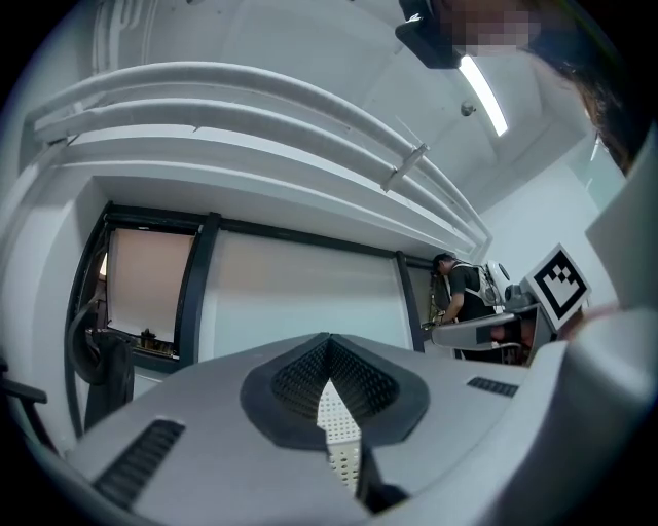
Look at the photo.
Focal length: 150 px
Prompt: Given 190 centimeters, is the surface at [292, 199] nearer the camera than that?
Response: yes

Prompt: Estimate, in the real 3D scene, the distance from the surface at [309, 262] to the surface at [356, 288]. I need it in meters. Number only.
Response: 0.430

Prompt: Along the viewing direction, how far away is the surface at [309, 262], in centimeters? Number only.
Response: 115.4

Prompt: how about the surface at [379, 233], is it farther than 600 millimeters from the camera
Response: yes

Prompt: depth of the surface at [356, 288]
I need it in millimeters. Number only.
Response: 1242

